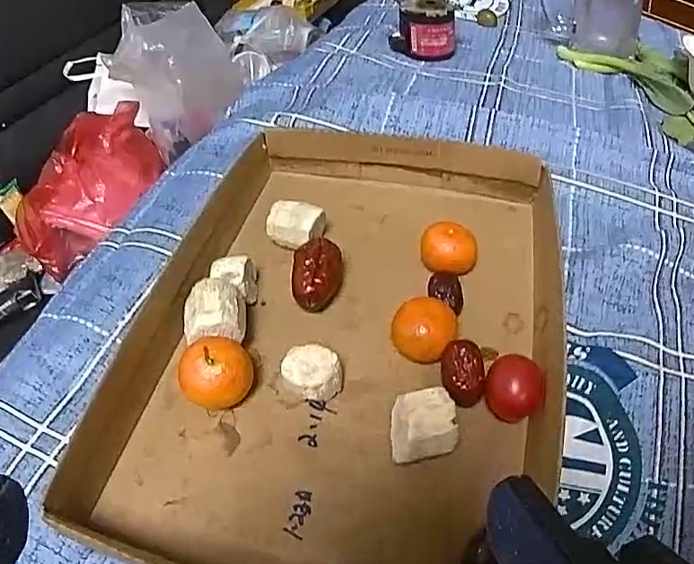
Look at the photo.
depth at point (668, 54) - 54.3 cm
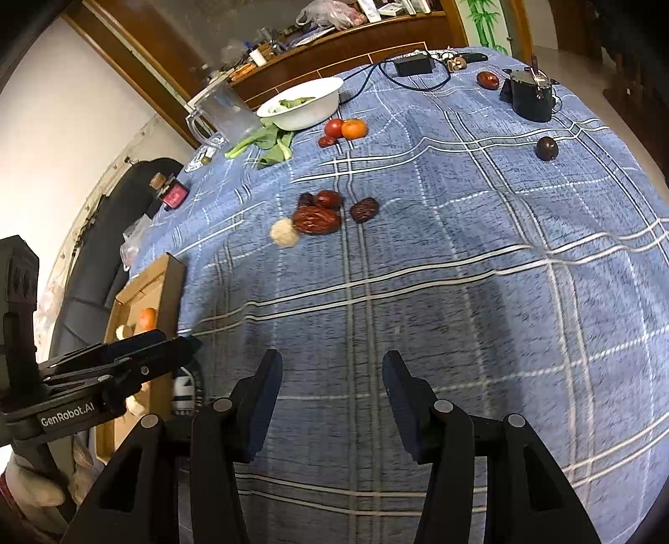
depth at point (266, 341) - 21.5 cm
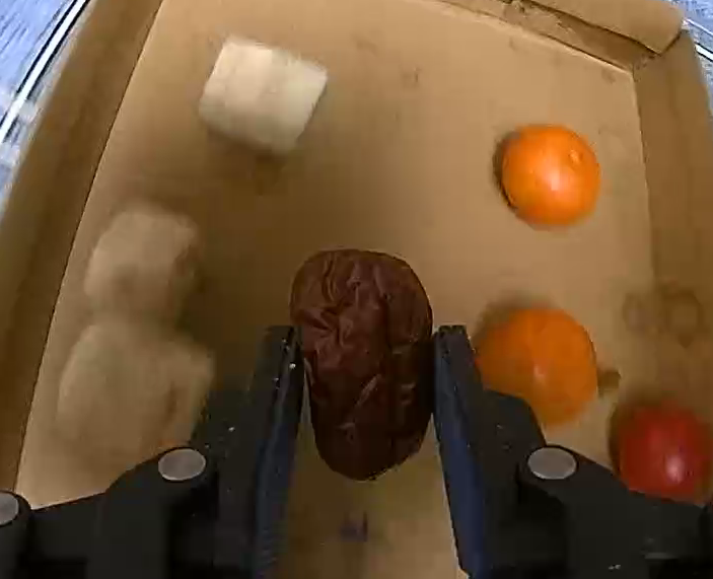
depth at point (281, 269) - 17.1 cm
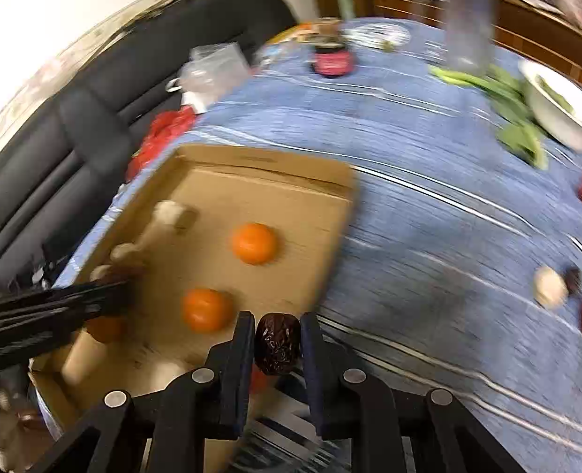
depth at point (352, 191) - 20.8 cm
